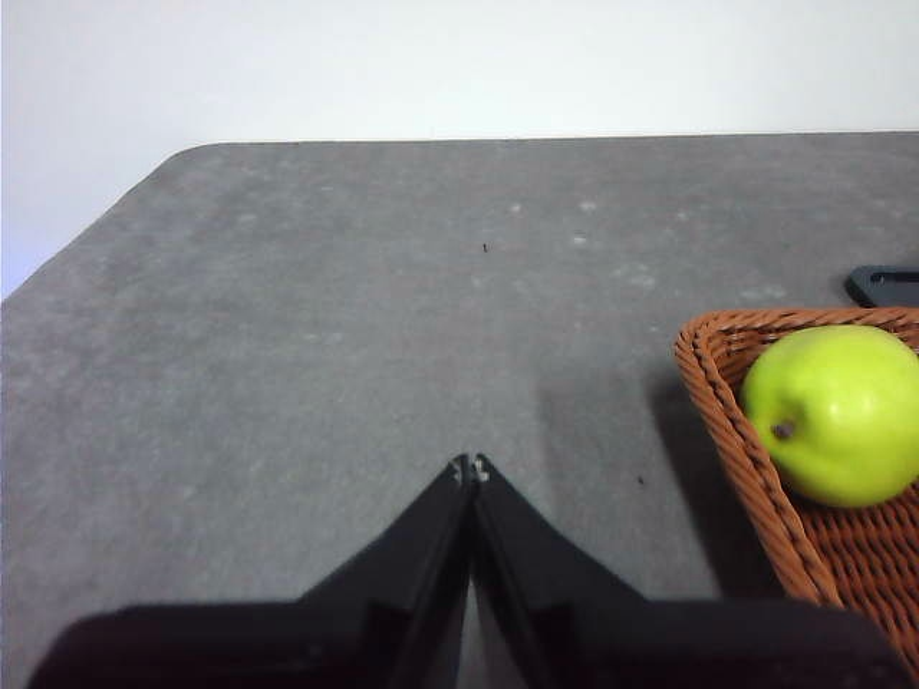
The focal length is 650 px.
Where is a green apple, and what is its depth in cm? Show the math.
Location: (830, 394)
Edges: (829, 326), (829, 504)
Apparent size = 504 − 326 = 178 px
Real size ≈ 7.1 cm
Distance from the camera = focal length × real size ÷ apparent size = 650 × 7.1 ÷ 178 = 25.9 cm
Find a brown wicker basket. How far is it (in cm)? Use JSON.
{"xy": [853, 559], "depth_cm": 25.9}
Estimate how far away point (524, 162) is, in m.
0.685
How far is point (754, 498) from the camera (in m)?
0.220
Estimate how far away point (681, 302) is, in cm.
44.8
